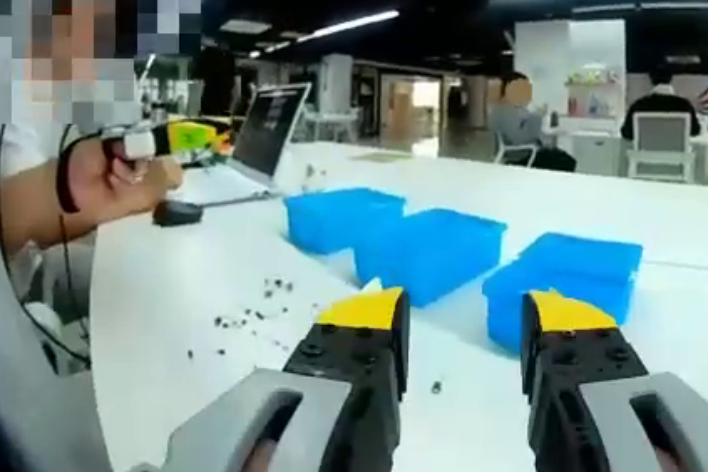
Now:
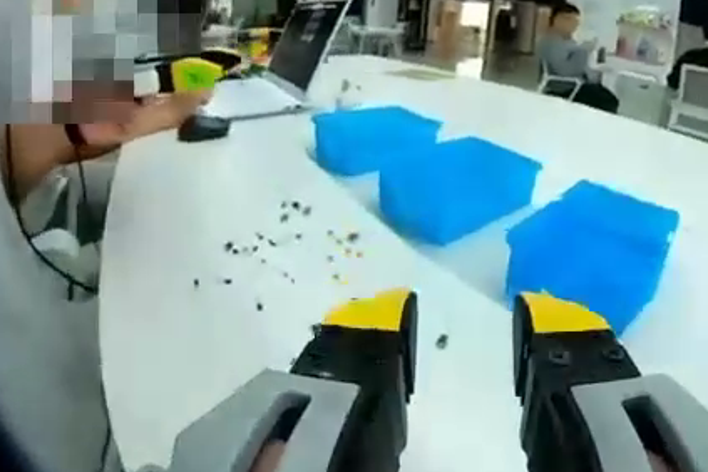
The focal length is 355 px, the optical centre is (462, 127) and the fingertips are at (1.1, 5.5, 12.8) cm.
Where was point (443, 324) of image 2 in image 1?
[436, 373]
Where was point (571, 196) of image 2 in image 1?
[538, 247]
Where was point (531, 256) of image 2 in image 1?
[507, 303]
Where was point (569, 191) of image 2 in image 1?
[536, 243]
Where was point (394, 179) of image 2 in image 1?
[369, 253]
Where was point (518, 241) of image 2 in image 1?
[493, 291]
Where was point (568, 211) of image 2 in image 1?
[536, 260]
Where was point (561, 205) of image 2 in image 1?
[529, 255]
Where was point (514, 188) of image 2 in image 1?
[483, 249]
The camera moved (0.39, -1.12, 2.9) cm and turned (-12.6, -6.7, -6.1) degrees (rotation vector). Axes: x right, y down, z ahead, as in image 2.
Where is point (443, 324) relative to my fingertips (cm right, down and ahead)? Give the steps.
Match in image 1: (436, 373)
Lens distortion: too large to triangulate
Estimated depth ≈ 22.7 cm
Right of the camera ≈ -1.4 cm
Down from the camera ≈ 14.2 cm
Offset = (right, down, depth) − fingertips = (-1.4, 14.2, 22.7) − (1.1, 5.5, 12.8) = (-2.5, 8.7, 9.9) cm
Between the fingers? no
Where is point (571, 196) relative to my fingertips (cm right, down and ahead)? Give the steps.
Match in image 1: (538, 247)
Lens distortion: too large to triangulate
Estimated depth ≈ 35.9 cm
Right of the camera ≈ 11.6 cm
Down from the camera ≈ 7.4 cm
Offset = (right, down, depth) − fingertips = (11.6, 7.4, 35.9) − (1.1, 5.5, 12.8) = (10.5, 1.9, 23.1) cm
Between the fingers? no
